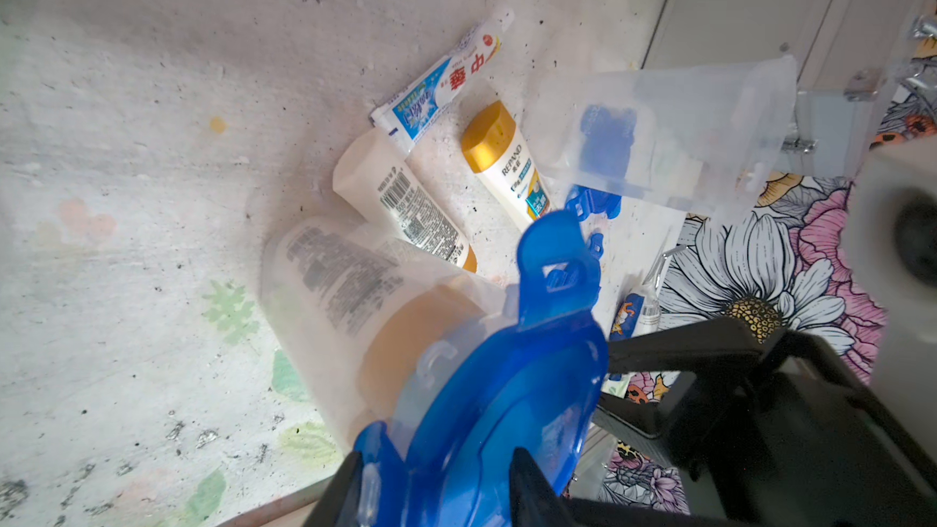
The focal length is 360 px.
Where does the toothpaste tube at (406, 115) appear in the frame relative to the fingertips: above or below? above
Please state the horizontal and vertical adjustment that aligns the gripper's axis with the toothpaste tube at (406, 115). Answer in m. left: 0.018 m and up: 0.069 m
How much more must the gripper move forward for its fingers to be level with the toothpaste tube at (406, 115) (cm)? 14.5 cm
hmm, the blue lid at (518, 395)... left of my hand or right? right
